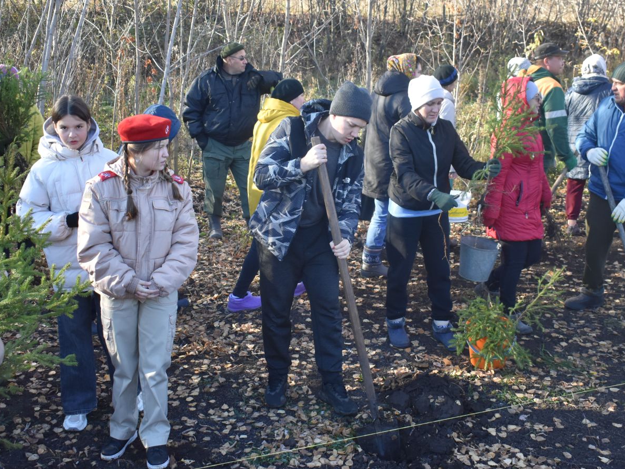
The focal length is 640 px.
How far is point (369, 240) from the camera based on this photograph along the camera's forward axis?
5.97m

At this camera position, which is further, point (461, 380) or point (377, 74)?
point (377, 74)

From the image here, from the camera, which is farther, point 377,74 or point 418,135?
point 377,74

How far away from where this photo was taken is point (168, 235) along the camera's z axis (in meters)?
3.30

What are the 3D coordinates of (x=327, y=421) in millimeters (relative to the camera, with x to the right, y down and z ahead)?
(93, 1130, 3874)

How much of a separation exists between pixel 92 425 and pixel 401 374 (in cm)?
198

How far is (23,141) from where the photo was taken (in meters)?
4.61

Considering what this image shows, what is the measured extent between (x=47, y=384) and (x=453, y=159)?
3.17 m

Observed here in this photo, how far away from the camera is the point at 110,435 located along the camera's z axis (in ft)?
11.4

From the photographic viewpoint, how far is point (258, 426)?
3.82m

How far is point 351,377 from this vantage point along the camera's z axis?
4.36 meters

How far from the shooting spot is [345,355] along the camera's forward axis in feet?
15.4

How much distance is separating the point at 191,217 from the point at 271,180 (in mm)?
494

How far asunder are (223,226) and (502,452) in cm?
440

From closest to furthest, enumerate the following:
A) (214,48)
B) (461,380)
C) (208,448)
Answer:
(208,448) < (461,380) < (214,48)

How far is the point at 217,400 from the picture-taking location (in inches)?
161

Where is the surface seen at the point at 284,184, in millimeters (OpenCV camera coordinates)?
(-160, -284, 3607)

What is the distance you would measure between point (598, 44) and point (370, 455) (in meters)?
10.9

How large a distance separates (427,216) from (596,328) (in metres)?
1.85

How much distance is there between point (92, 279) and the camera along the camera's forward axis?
125 inches

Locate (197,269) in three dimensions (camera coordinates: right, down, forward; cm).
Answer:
(-110, 33, 611)

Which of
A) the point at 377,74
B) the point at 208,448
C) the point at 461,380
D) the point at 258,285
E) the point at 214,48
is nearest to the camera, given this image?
the point at 208,448

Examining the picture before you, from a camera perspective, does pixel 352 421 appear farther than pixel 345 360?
No
